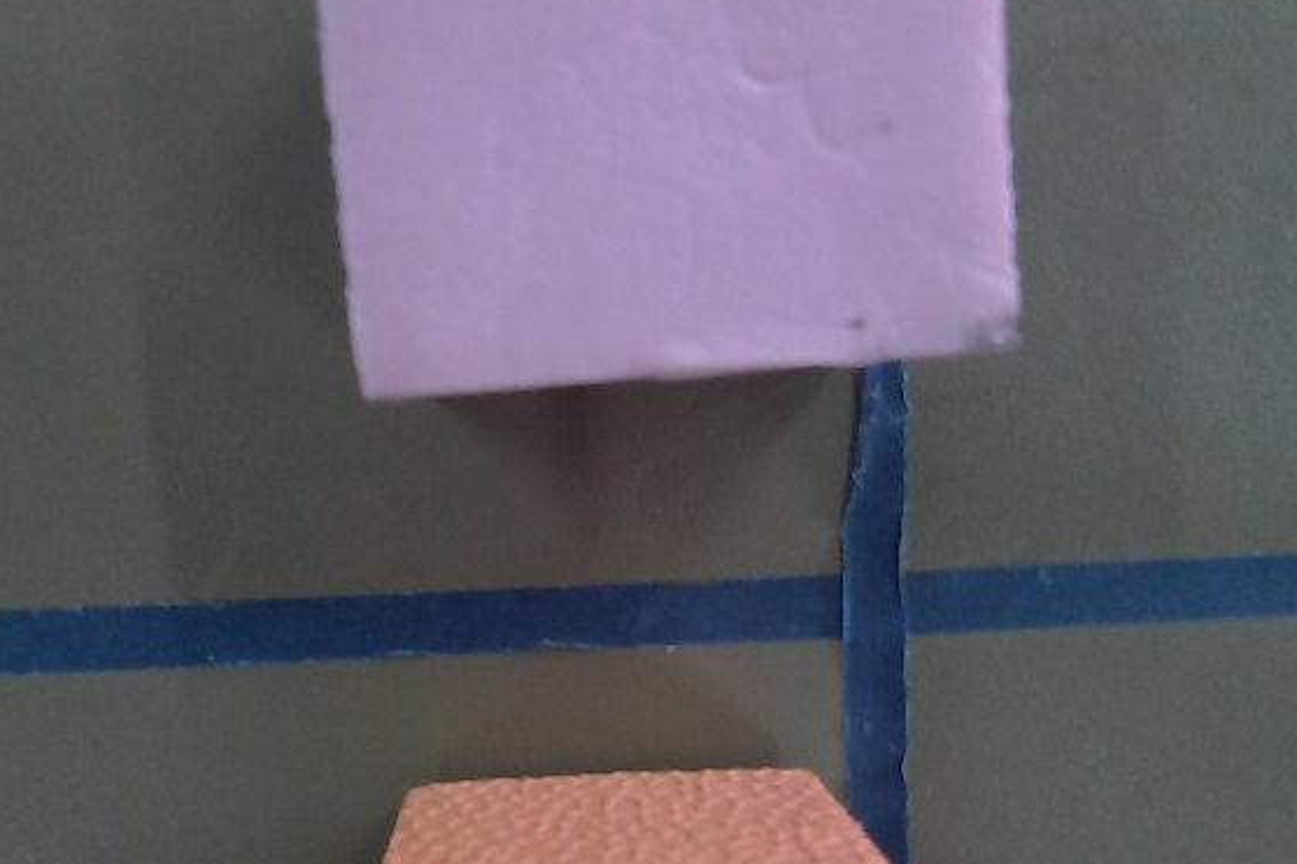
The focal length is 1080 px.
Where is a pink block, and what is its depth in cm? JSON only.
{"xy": [636, 152], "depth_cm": 9.9}
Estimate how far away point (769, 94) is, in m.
0.099
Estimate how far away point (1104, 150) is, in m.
0.159
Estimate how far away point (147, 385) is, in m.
0.159
